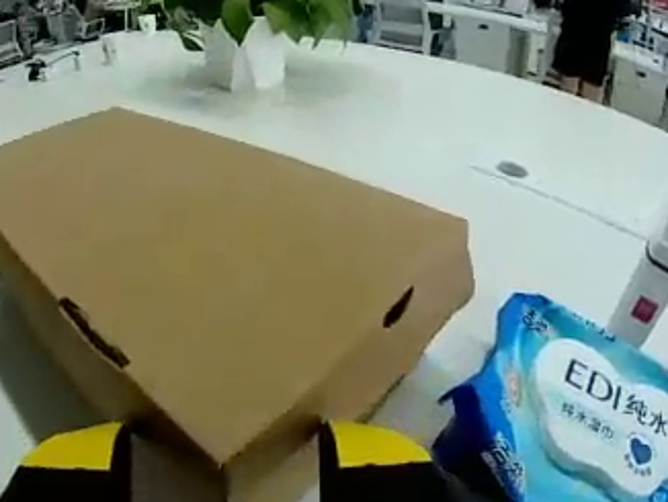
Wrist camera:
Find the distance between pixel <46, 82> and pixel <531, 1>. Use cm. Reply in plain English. Around 569.7 centimeters, point to point.
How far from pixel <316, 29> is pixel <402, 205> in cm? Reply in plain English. roughly 57.4 centimeters
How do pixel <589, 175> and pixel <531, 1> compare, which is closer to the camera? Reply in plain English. Pixel <589, 175> is in front.
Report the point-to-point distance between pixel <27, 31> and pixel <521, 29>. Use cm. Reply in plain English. It's about 581.6 centimeters.
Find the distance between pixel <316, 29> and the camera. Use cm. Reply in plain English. I'd estimate 64.8 centimeters.
